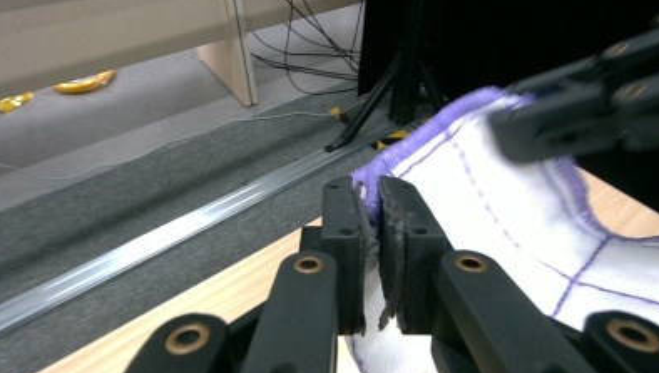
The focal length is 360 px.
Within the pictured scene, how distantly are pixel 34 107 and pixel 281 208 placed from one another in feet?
4.140

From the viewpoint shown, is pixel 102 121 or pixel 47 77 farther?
pixel 102 121

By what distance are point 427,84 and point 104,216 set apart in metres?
1.188

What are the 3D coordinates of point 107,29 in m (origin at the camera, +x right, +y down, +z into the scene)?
(-0.700, -0.498, 1.148)

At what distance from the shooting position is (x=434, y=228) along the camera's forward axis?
0.247ft

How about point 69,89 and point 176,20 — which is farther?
point 69,89

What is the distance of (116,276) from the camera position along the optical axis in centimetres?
103.8

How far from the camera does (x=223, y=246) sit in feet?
3.654

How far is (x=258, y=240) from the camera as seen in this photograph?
113.1 cm

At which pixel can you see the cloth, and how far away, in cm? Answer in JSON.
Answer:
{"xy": [521, 214], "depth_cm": 14.9}

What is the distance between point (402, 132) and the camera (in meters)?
1.472

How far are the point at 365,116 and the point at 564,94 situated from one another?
1.241 metres

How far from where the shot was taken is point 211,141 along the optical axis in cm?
144.9

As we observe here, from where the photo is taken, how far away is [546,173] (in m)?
0.149

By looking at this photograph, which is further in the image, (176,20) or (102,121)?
(102,121)

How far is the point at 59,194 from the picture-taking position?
1.247 metres

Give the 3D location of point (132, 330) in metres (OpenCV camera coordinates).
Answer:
(-0.165, 0.121, 0.310)

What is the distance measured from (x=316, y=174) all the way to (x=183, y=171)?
48.7 centimetres
